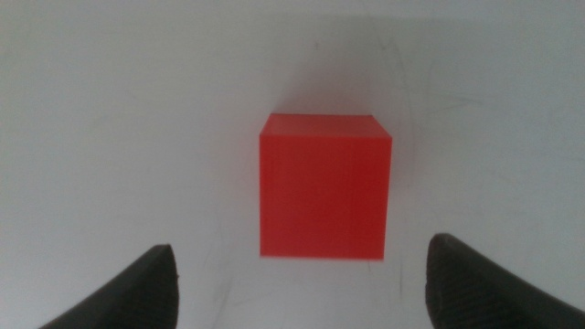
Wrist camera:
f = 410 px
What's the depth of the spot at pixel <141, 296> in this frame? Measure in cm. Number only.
9.4

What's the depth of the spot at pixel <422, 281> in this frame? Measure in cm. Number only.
22.4

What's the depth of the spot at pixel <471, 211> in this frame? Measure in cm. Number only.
21.2

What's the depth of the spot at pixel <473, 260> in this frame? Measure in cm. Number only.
9.7

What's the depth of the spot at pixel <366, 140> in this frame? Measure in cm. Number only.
15.1

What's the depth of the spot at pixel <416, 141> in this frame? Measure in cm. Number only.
20.4

